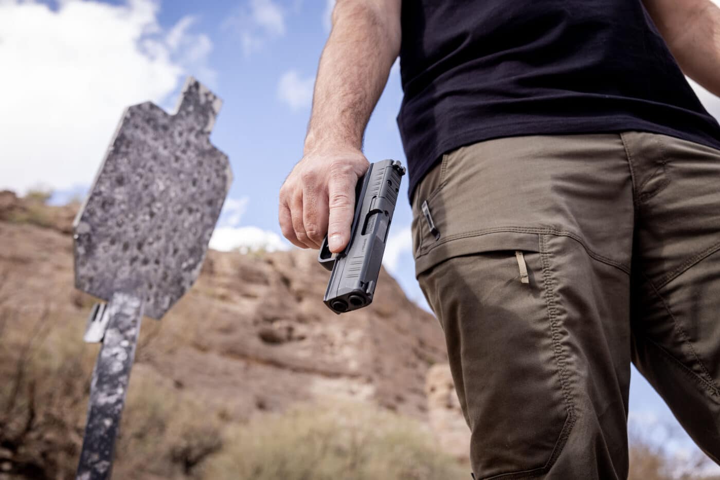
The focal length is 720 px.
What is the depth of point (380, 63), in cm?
85.6
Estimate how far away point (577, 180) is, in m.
0.758
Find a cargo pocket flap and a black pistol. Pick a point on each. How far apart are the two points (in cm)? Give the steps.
Cargo pocket flap: at (477, 244), depth ≈ 72.2 cm
Black pistol: at (363, 239), depth ≈ 68.6 cm
Difference in the image plane ≈ 11.3 cm
Depth difference = 72.2 − 68.6 = 3.6 cm
Straight-line distance = √(difference in the image plane² + depth difference²) = √(11.3² + 3.6²) = 11.9 cm
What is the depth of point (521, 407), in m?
0.661
